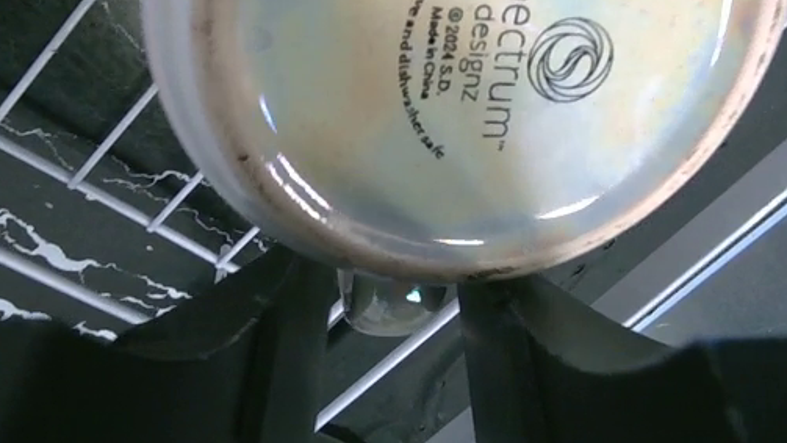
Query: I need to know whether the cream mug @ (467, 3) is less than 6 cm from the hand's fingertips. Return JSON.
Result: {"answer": false}
